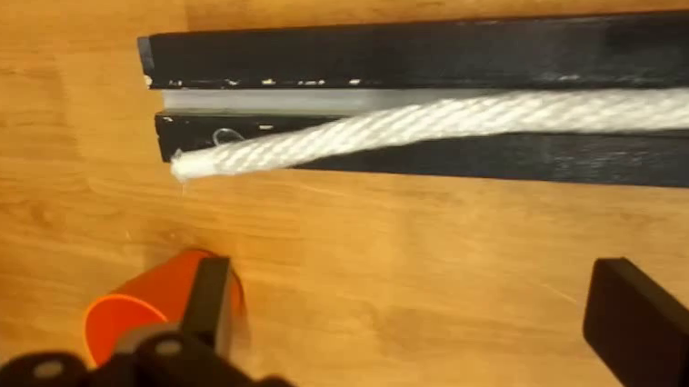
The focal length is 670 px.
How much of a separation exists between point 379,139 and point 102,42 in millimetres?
221

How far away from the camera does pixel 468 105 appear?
0.292m

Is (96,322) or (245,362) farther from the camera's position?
(245,362)

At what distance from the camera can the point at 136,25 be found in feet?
1.341

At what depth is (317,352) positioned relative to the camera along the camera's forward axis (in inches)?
17.88

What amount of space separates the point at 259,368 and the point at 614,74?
316 mm

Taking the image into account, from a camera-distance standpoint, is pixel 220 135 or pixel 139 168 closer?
pixel 220 135

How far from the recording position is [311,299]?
43.9 centimetres

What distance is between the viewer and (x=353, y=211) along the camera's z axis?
0.404 m

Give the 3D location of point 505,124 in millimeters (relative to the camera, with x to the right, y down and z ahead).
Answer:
(67, -29, 289)

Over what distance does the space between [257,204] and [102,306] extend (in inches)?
4.50

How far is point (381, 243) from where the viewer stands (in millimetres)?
405

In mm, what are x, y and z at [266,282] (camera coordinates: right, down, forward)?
(-53, 61, 448)

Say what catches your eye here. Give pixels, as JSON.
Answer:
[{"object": "white rope", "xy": [522, 115]}]

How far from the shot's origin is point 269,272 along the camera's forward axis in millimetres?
443

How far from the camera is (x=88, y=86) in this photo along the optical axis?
1.440 feet

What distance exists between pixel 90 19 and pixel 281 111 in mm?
172

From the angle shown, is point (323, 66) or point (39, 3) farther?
point (39, 3)
